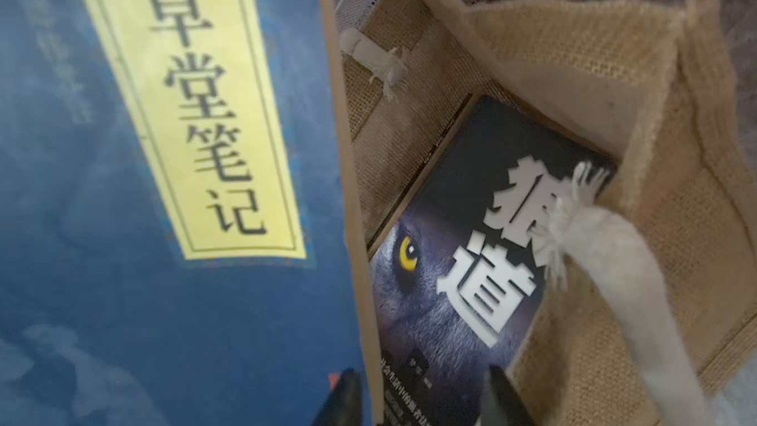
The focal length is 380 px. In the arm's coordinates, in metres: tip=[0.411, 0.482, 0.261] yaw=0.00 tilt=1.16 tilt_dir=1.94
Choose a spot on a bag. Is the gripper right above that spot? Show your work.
Bag: pixel (623, 69)
Spot straight below the gripper: (654, 416)
Gap right in the image ≈ 0.063 m (measured parallel to the ground, though from here the point appears left of the landing spot)
Gap up in the image ≈ 0.069 m
Image right, in the arm's axes = (cos(yaw), sin(yaw)) = (cos(0.00), sin(0.00)) = (1.000, 0.000)
Image up, in the arm's axes = (-sin(yaw), cos(yaw)) = (0.000, 1.000)
Move = gap right × image right + gap up × image up = 0.063 × (1.000, 0.000) + 0.069 × (0.000, 1.000) = (0.063, 0.069) m
Target = tip + move = (0.411, 0.482) + (0.063, 0.069) = (0.474, 0.551) m
Distance to move = √(0.063² + 0.069²) = 0.093 m
Lined up (within 0.02 m)? 0.093 ≥ 0.02, so no
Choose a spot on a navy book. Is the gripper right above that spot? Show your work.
Navy book: pixel (141, 298)
Spot straight below the gripper: (654, 416)
Gap right in the image ≈ -0.057 m
Gap up in the image ≈ 0.019 m
Image right, in the arm's axes = (cos(yaw), sin(yaw)) = (cos(0.00), sin(0.00)) = (1.000, 0.000)
Image up, in the arm's axes = (-sin(yaw), cos(yaw)) = (0.000, 1.000)
Move = gap right × image right + gap up × image up = -0.057 × (1.000, 0.000) + 0.019 × (0.000, 1.000) = (-0.057, 0.019) m
Target = tip + move = (0.411, 0.482) + (-0.057, 0.019) = (0.354, 0.501) m
Distance to move = √((-0.057)² + 0.019²) = 0.060 m
Lined up (within 0.02 m)? 0.060 ≥ 0.02, so no
